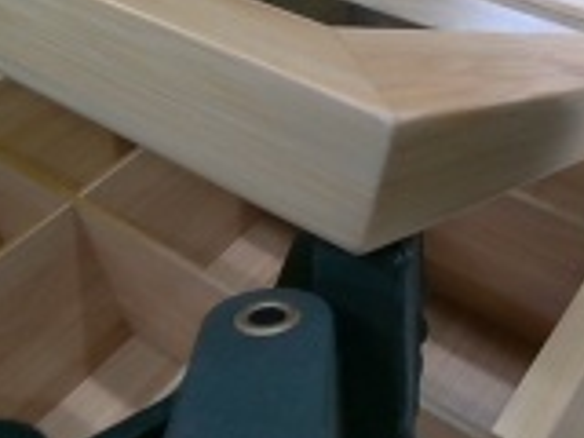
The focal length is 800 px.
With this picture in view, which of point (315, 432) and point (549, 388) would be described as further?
point (549, 388)

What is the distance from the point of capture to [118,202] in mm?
258

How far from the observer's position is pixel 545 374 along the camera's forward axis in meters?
0.179

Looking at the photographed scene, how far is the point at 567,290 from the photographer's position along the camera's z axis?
9.15 inches

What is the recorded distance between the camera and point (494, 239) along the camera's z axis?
0.239 m

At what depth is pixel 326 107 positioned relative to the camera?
0.074 meters

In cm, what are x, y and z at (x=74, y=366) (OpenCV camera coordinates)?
(-6.6, 4.6, 27.5)

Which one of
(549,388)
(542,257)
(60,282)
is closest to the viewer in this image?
(549,388)

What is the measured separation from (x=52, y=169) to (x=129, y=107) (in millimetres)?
243

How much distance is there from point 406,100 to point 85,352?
222mm

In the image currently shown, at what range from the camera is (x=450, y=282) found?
27.2cm

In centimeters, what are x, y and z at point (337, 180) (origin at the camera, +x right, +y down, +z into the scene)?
(0.5, -0.4, 7.6)

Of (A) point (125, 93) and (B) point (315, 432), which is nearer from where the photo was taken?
(B) point (315, 432)

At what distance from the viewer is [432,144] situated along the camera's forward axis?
0.076 m

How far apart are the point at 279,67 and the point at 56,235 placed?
0.590 ft

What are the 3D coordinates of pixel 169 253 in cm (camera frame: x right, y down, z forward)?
(-3.1, 0.9, 22.4)

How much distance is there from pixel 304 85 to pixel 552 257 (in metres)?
0.171

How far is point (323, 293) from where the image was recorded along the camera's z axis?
78mm

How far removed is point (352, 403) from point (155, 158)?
19.1cm

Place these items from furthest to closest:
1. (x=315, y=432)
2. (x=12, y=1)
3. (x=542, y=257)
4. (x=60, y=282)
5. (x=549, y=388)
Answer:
(x=60, y=282) > (x=542, y=257) > (x=549, y=388) > (x=12, y=1) > (x=315, y=432)

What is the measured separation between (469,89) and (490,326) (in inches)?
7.97

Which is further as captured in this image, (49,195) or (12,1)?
(49,195)

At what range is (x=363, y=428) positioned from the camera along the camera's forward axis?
80mm
